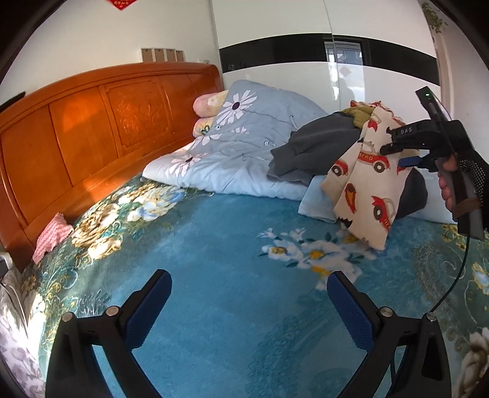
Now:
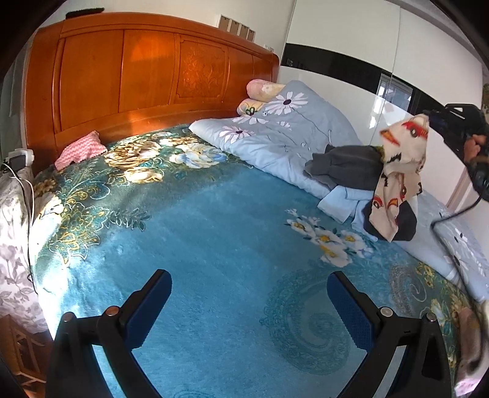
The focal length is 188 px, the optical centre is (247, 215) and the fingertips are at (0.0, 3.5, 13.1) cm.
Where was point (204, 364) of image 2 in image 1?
out of view
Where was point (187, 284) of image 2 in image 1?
[154, 371]
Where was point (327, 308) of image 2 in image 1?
[333, 361]
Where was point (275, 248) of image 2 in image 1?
[250, 297]
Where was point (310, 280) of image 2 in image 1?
[305, 328]
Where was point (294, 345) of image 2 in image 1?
out of view
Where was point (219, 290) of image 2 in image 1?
[189, 373]
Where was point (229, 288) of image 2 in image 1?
[200, 369]
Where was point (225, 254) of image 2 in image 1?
[189, 325]
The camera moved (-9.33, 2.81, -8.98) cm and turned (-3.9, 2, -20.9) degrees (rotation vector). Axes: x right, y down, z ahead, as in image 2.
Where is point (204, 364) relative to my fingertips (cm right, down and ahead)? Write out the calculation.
Same point in image 1: out of view, so can't triangulate
Depth ≈ 16.2 cm
Right of the camera ≈ -5.0 cm
Down from the camera ≈ 17.1 cm
From the fingertips = (right, down, depth) - fingertips = (-5.0, 17.1, 16.2) - (0.0, 3.5, 13.1) = (-5.0, 13.6, 3.1) cm
If I closed now, would that point be between the fingertips? no
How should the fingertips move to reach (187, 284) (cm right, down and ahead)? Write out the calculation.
Same point in image 1: (154, 371)
Lens distortion: too large to triangulate
Depth ≈ 24.4 cm
Right of the camera ≈ -8.6 cm
Down from the camera ≈ 9.7 cm
From the fingertips = (right, down, depth) - fingertips = (-8.6, 9.7, 24.4) - (0.0, 3.5, 13.1) = (-8.6, 6.2, 11.3) cm
If I closed now, would that point be between the fingertips? no
